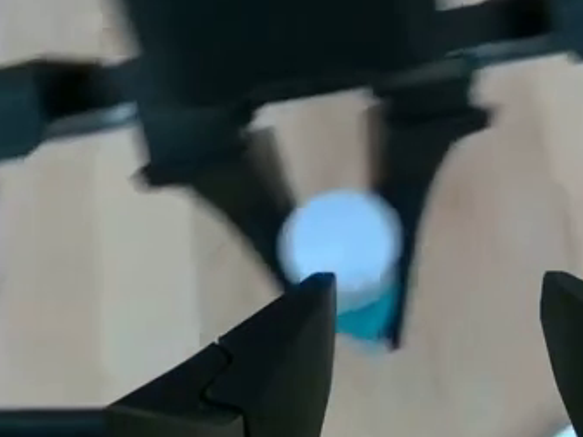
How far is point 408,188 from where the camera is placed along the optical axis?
14.6 cm

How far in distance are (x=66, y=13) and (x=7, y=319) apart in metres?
0.16

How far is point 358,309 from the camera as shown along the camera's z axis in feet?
0.42

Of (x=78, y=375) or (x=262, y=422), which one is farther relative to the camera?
(x=78, y=375)

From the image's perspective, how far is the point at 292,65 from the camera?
0.257ft

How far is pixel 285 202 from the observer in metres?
0.15

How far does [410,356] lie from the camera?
10.60 inches

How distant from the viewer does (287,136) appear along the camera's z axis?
0.972 ft

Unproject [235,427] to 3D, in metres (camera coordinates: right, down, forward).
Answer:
(-0.005, 0.021, 0.059)

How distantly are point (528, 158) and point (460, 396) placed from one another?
0.12m

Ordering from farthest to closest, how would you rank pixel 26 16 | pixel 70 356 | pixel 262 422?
pixel 26 16, pixel 70 356, pixel 262 422

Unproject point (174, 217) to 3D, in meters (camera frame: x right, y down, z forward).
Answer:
(-0.057, -0.001, 0.295)

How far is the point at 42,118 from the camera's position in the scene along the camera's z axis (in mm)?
133

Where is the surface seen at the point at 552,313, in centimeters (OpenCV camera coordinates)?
(4.6, 1.7, 9.4)

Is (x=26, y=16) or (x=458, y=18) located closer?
(x=458, y=18)

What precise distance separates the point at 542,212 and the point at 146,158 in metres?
0.21

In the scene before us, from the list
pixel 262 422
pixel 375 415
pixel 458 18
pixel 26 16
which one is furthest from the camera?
pixel 26 16

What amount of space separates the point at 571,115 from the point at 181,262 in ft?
0.71

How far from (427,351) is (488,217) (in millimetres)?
74

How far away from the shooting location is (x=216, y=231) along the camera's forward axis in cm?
29.2

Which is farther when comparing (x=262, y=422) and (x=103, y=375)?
(x=103, y=375)

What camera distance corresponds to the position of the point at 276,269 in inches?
6.18

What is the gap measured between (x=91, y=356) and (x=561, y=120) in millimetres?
265
